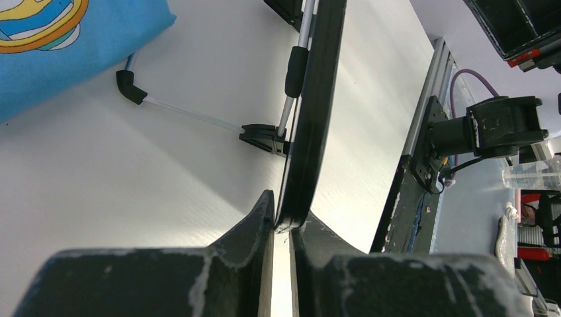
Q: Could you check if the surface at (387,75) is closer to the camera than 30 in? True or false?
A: True.
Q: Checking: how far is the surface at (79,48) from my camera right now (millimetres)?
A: 169 mm.
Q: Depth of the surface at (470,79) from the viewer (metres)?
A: 0.713 m.
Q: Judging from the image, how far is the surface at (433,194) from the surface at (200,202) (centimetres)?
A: 41.8 cm.
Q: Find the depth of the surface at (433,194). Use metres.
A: 0.491 m.
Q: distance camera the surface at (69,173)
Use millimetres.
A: 175 mm.
